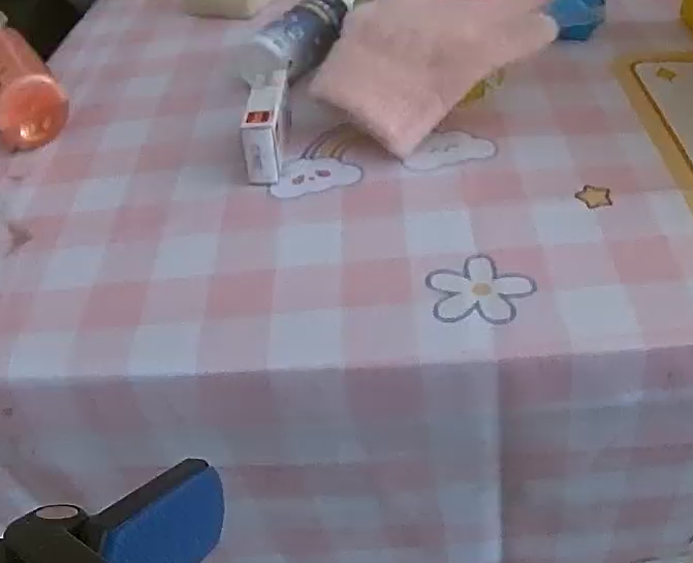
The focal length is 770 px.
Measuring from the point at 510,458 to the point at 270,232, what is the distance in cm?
13.3

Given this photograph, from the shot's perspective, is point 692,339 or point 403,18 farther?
point 403,18

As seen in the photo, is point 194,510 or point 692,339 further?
point 692,339

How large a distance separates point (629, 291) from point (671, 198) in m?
0.07

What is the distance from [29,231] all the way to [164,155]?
0.08 meters

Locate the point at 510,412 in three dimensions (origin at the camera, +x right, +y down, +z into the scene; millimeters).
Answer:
(58, 47, 271)

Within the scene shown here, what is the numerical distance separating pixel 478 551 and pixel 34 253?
24.6 cm

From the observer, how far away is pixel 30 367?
0.28 meters

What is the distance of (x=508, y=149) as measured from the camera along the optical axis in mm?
349

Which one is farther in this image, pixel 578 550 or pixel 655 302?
pixel 578 550

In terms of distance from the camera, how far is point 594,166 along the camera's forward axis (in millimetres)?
331

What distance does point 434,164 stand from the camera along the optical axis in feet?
1.13

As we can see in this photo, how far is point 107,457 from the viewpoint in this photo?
0.30 m

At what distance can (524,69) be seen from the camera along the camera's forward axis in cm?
40.4

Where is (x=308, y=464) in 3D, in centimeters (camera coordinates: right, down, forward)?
(-1.6, 7.1, 29.6)

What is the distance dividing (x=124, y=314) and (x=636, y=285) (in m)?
0.20

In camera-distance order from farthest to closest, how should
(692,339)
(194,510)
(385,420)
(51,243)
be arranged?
(51,243)
(385,420)
(692,339)
(194,510)

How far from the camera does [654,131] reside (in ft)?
1.15

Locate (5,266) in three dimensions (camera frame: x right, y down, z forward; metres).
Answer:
(-0.155, -0.007, 0.325)

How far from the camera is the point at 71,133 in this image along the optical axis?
40.3cm

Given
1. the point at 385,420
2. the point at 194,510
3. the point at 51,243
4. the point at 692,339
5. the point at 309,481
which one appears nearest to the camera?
the point at 194,510

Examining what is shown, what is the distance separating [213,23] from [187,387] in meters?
0.30

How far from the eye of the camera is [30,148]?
39.6 centimetres
